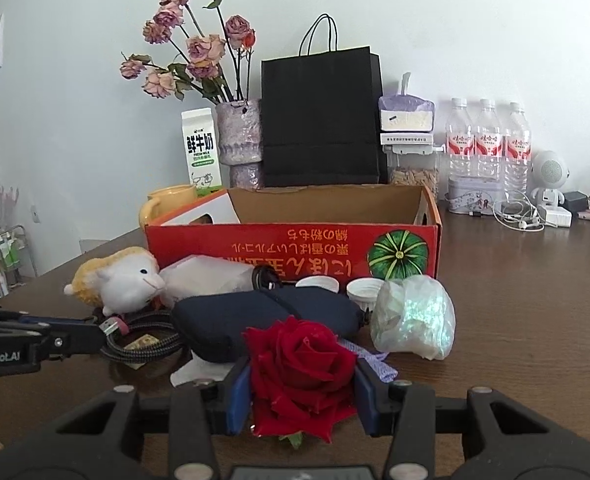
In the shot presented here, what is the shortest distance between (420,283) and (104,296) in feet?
0.885

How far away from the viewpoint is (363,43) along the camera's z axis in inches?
28.74

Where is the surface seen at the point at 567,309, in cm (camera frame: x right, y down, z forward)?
(26.7, 6.0, 28.1)

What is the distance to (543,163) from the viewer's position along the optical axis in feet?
1.976

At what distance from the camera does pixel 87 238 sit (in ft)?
4.345

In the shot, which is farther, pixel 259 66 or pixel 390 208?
pixel 259 66

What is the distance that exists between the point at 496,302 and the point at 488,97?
0.551 m

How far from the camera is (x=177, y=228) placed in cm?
39.2

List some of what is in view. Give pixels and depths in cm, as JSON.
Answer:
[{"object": "red rose", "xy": [300, 370], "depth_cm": 12.0}]

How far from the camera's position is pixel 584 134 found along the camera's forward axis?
585mm

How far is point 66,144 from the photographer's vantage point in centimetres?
122.6

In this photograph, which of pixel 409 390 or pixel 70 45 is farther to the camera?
pixel 70 45

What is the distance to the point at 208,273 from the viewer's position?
336mm

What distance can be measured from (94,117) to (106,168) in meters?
0.199

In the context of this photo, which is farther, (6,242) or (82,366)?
(6,242)

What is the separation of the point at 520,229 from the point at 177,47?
0.961 m

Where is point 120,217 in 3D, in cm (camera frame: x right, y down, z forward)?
(-61.9, -9.1, 119.9)

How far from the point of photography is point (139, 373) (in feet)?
0.831
